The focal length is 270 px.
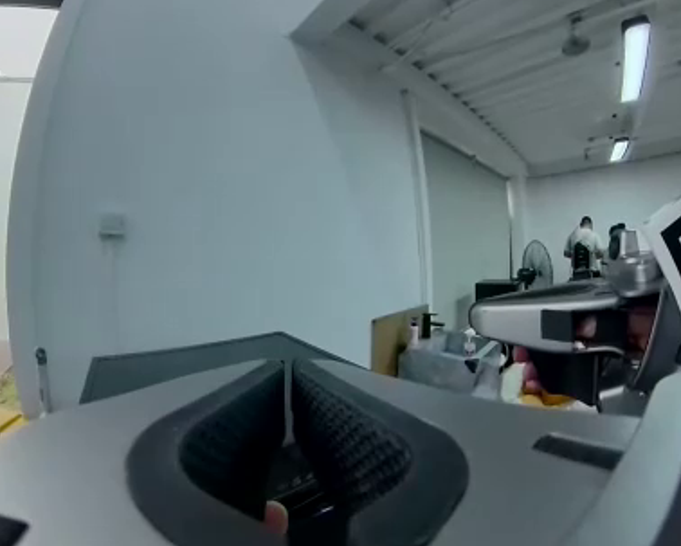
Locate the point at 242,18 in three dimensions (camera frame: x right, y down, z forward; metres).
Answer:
(-0.500, -1.434, 1.062)

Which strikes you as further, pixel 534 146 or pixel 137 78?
pixel 534 146

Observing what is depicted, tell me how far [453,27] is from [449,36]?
10.1cm

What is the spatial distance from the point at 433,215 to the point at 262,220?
184.9cm

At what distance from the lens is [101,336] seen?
80.9 cm

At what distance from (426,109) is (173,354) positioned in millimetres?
2761

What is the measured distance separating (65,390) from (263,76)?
5.745 ft

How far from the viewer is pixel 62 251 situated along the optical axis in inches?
26.97

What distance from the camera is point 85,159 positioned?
27.56 inches

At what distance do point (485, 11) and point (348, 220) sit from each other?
70.38 inches

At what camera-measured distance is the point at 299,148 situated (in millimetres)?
1372

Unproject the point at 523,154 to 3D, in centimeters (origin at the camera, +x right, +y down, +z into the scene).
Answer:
(314.6, -182.5, 401.9)

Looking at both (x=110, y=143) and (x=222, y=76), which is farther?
(x=222, y=76)

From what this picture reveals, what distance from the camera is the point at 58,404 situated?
67.6 cm

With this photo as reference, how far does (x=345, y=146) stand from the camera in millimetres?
1598

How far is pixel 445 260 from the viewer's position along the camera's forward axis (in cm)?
272.6

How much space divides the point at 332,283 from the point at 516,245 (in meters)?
4.088

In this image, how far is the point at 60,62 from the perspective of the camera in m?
0.525

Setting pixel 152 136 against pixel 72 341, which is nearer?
pixel 72 341

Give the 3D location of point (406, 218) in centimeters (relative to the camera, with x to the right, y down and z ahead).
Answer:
(49.9, -39.3, 203.1)

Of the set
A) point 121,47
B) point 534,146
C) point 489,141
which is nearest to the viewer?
point 121,47

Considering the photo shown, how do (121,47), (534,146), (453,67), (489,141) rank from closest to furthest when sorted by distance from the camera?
1. (121,47)
2. (453,67)
3. (489,141)
4. (534,146)

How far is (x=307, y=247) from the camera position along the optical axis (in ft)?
4.699
